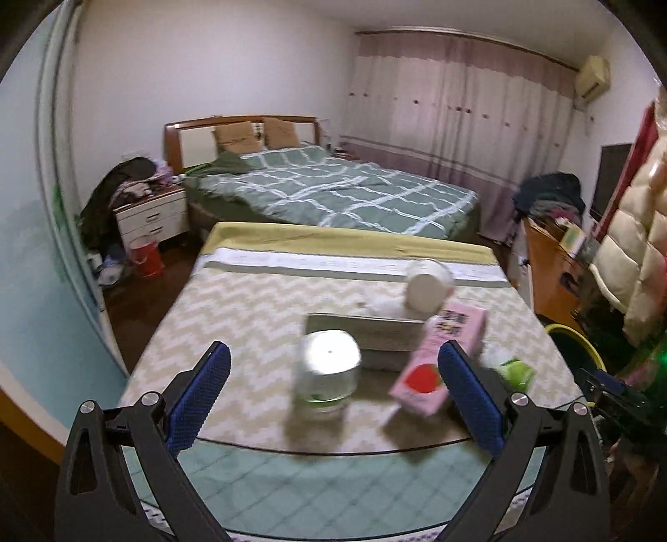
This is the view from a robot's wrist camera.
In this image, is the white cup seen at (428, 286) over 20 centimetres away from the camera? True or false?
True.

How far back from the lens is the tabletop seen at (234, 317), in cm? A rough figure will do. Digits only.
32

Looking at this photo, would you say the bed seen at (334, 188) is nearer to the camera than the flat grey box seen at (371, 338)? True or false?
False.

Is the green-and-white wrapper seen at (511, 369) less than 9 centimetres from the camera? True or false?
False.

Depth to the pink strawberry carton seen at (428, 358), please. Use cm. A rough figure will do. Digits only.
22

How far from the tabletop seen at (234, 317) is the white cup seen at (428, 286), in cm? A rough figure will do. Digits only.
26

